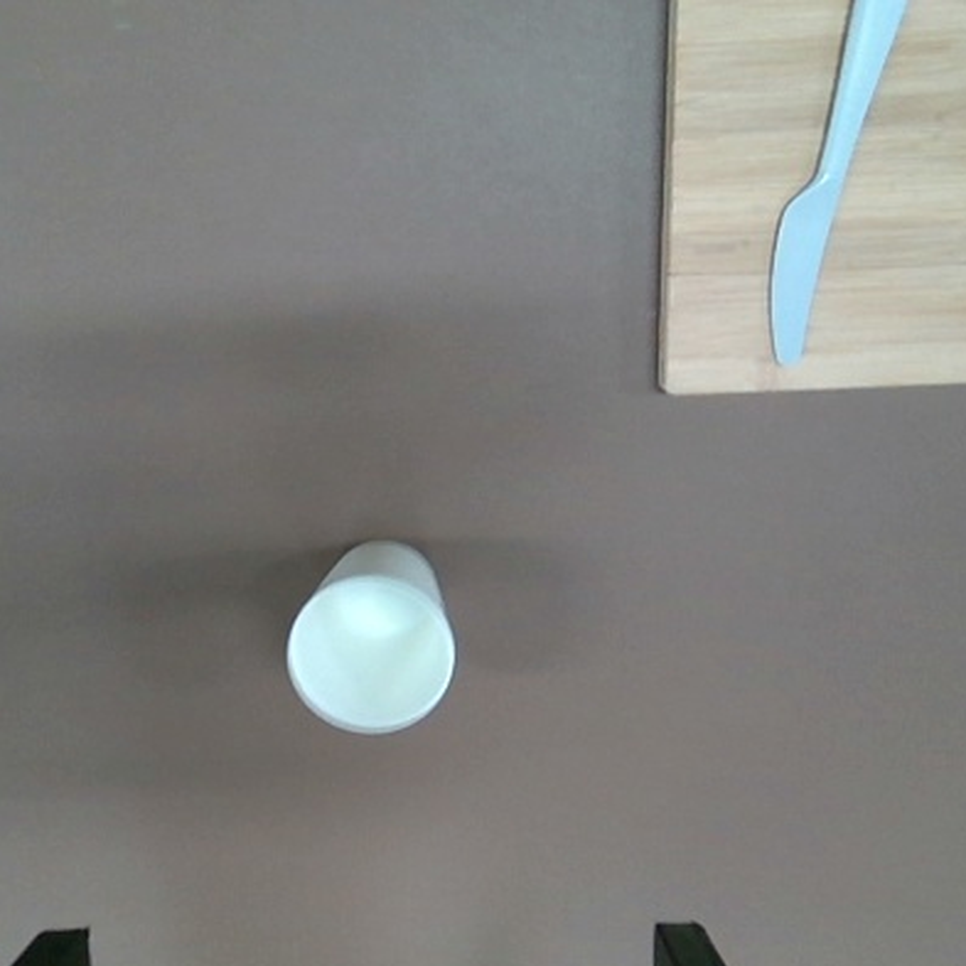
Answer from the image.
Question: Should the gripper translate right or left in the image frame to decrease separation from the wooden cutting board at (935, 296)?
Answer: right

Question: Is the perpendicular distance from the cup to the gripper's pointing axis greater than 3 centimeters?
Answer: No.

